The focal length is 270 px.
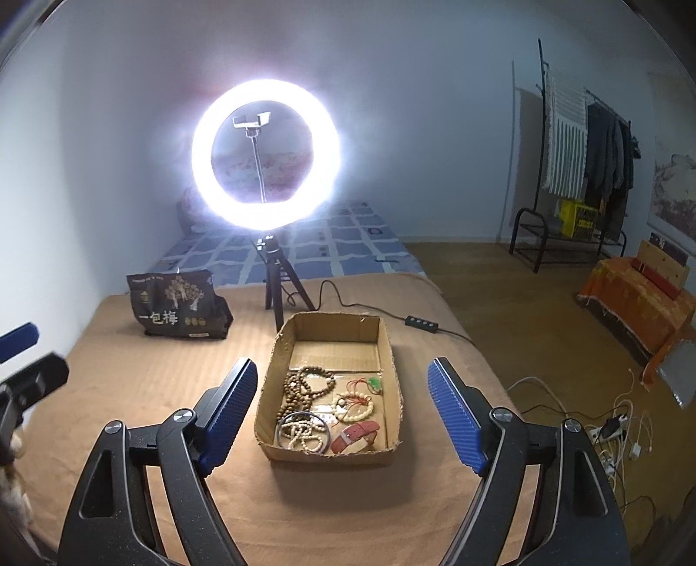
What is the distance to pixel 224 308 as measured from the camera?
1.691 ft

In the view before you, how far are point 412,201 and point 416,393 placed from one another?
157.4 centimetres

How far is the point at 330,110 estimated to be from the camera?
135.7cm

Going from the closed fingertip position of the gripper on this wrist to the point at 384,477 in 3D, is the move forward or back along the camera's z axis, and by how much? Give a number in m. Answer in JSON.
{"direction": "forward", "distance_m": 0.142}

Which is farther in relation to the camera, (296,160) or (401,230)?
(401,230)

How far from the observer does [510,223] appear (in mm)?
1843

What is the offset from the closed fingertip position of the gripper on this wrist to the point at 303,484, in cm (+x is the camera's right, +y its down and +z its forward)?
(-5.0, 20.4, 13.5)

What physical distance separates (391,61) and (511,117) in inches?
39.06

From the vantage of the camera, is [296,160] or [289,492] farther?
[296,160]

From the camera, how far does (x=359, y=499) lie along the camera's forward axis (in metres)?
0.25

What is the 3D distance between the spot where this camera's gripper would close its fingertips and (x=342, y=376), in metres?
0.31

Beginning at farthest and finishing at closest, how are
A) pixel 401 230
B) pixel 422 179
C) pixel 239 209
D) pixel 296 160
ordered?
pixel 401 230 → pixel 422 179 → pixel 239 209 → pixel 296 160

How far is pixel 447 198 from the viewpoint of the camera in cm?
172.8

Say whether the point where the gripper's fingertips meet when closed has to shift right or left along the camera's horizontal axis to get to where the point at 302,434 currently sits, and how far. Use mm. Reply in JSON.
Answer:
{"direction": "left", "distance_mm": 55}

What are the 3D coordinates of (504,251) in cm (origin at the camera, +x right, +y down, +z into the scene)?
(123.0, -28.9, 175.3)

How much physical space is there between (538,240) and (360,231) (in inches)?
71.99

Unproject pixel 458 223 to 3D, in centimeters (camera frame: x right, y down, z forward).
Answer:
(86.3, -49.3, 183.0)

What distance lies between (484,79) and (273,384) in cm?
214.7

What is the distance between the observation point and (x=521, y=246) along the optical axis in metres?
1.81

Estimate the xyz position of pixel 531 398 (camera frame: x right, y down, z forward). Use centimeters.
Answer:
(64.3, 36.9, 68.9)

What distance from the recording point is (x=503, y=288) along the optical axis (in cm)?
132.2

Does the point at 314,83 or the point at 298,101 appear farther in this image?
the point at 314,83

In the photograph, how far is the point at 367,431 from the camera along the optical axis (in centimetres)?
27.4

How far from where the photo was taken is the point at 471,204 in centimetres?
175.8

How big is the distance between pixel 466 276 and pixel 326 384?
1304 mm

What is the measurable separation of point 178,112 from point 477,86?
6.132ft

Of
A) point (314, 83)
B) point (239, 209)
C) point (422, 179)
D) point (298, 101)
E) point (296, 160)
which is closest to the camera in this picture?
point (298, 101)
